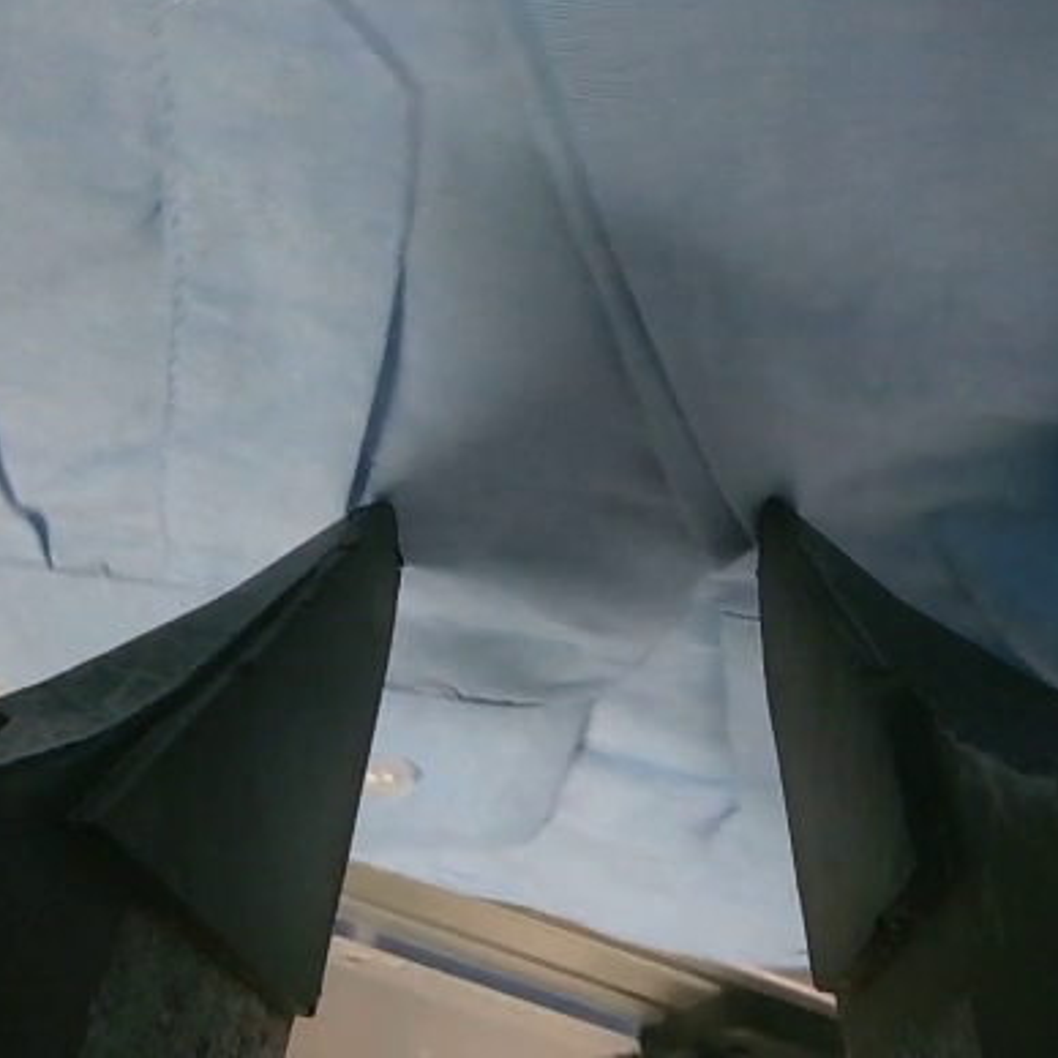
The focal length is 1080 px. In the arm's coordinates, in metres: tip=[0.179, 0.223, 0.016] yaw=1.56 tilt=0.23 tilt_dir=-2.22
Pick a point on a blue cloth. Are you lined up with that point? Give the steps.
Blue cloth: pixel (584, 151)
Where the gripper would land: (572, 528)
Gap right in the picture ~ 0.002 m
Gap up in the picture ~ 0.058 m
Picture right, in the arm's axes = (cos(yaw), sin(yaw)) = (cos(1.56), sin(1.56)) = (0.011, 1.000)
Picture up, in the arm's axes = (-sin(yaw), cos(yaw)) = (-1.000, 0.011)
Move = gap right * picture right + gap up * picture up = 0.002 * (0.011, 1.000) + 0.058 * (-1.000, 0.011) = (-0.058, 0.003) m
Target = tip + move = (0.179, 0.223) + (-0.058, 0.003) = (0.121, 0.226) m
Length of the move = sqrt((-0.058)**2 + 0.003**2) = 0.058 m
Lined up (within 0.02 m)? 0.058 >= 0.02, so no
